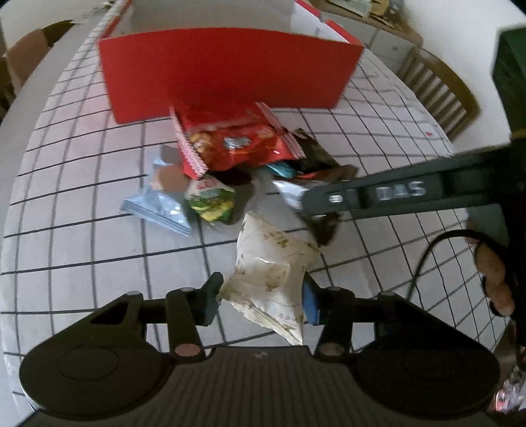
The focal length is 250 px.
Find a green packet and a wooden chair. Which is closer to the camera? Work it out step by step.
Green packet: pixel (212, 199), depth ≈ 17.7 cm
Wooden chair: pixel (437, 89), depth ≈ 77.3 cm
Depths: 17.7 < 77.3
Answer: green packet
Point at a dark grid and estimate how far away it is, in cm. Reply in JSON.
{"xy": [83, 184], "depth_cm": 19.0}
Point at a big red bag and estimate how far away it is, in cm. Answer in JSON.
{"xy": [236, 144], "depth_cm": 19.1}
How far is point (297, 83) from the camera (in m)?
0.25
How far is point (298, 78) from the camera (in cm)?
24.0
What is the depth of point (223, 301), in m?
0.17
